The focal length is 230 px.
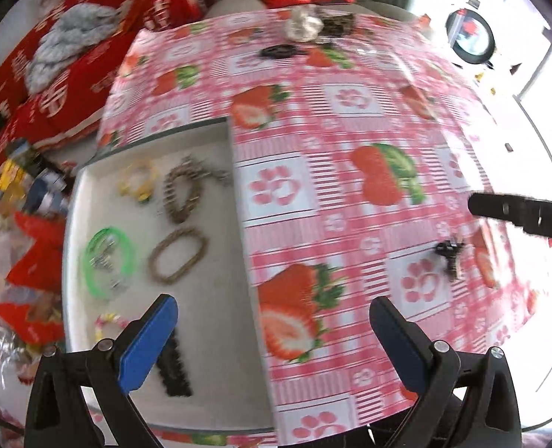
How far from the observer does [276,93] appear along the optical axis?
26.9cm

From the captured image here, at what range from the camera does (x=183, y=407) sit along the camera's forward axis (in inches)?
5.90

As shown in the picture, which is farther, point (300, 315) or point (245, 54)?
point (245, 54)

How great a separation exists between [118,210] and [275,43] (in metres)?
0.38

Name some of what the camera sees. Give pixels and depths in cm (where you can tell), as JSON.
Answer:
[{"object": "pink bead bracelet", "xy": [108, 324]}, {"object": "green bangle", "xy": [110, 263]}, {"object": "white tray", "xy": [210, 348], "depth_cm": 17.1}, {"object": "yellow bead bracelet", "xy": [140, 181]}]

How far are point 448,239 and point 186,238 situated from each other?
274 millimetres

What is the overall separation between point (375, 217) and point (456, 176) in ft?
0.48

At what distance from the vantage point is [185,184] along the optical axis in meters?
0.22

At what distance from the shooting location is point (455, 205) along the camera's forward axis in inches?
8.36

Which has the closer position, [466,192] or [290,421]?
[290,421]

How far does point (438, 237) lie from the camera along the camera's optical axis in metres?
0.20

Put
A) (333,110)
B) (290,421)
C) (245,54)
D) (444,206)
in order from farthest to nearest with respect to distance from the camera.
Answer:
(245,54), (333,110), (444,206), (290,421)

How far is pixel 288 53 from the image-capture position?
0.30 metres

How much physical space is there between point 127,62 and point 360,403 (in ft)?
2.19

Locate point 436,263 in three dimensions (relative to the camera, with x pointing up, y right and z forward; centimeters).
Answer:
(-3.9, 16.6, 19.3)

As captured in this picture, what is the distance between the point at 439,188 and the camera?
8.67 inches

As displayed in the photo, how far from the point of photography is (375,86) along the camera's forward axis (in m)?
0.28

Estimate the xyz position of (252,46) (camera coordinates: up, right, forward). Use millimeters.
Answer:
(319, -41, 321)
